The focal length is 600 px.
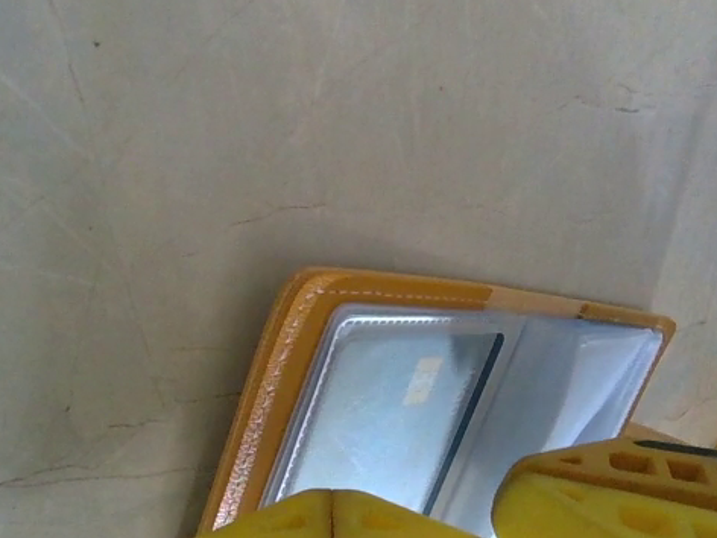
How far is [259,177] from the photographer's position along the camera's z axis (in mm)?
90

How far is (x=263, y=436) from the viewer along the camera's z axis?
0.098m

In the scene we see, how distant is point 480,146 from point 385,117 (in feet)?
0.085

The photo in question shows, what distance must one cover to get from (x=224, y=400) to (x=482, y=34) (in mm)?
78

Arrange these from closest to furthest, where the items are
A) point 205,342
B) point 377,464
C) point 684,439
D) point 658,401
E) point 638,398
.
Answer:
point 205,342 → point 377,464 → point 638,398 → point 658,401 → point 684,439

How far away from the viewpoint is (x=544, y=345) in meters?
0.154

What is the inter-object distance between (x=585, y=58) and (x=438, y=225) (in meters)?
0.048

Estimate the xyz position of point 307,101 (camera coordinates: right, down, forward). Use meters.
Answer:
(-0.008, -0.025, 0.090)

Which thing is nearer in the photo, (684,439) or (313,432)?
(313,432)

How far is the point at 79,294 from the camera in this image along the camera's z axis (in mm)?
79

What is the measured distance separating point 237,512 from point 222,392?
0.022 meters

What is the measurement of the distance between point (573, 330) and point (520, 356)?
22mm

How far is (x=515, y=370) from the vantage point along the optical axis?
0.149m

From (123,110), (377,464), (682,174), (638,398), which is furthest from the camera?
(638,398)

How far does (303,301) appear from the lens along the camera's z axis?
0.093 m

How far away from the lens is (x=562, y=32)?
0.395ft

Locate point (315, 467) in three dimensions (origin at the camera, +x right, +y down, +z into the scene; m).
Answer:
(-0.009, 0.039, 0.115)

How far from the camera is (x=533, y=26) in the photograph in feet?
0.376

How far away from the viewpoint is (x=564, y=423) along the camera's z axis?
179 mm

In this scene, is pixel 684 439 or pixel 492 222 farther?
pixel 684 439

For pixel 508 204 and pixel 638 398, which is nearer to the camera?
pixel 508 204

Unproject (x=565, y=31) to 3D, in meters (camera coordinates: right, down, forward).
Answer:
(0.040, -0.046, 0.120)

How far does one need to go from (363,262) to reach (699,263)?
15.2cm
